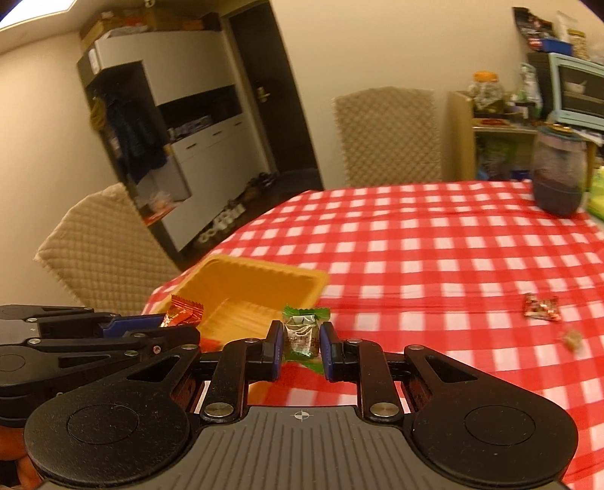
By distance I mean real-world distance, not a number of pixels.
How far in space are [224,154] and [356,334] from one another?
271.6 cm

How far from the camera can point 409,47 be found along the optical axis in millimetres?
947

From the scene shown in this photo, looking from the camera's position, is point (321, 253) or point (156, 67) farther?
point (156, 67)

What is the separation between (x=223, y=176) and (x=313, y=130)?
1.518m

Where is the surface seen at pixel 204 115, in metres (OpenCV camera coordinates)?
(-0.992, -1.483, 2.503)

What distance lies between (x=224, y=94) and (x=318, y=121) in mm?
1943

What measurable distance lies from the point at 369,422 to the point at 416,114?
1202mm

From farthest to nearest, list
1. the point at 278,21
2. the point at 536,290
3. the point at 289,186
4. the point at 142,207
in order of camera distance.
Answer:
the point at 289,186 → the point at 142,207 → the point at 278,21 → the point at 536,290

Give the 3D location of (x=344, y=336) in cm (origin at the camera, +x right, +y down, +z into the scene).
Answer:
(5.1, 9.1, 32.7)

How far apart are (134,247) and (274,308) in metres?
0.767

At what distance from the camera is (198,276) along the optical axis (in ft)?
1.336

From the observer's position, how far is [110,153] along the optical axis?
5.840 ft

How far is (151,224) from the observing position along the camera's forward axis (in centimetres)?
197.9

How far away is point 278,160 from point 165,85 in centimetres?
173.4

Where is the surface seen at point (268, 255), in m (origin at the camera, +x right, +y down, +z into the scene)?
(-0.061, -0.008, 0.516)

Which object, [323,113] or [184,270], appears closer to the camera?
[323,113]

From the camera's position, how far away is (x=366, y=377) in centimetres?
7.2

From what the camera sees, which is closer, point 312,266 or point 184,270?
point 312,266

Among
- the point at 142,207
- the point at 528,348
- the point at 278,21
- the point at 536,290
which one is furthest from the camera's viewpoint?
the point at 142,207

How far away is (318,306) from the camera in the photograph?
37.8 cm

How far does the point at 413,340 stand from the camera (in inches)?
11.53

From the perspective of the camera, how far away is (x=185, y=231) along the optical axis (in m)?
2.218

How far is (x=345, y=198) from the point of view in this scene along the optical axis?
0.629 metres
